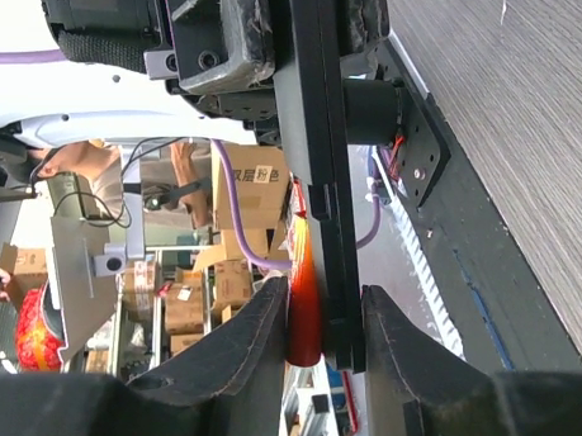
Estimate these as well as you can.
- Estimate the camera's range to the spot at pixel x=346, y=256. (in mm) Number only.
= 111
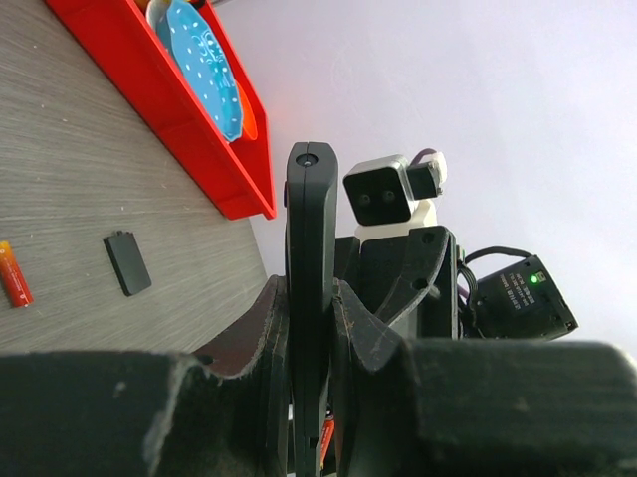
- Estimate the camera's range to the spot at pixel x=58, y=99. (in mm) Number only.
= 338
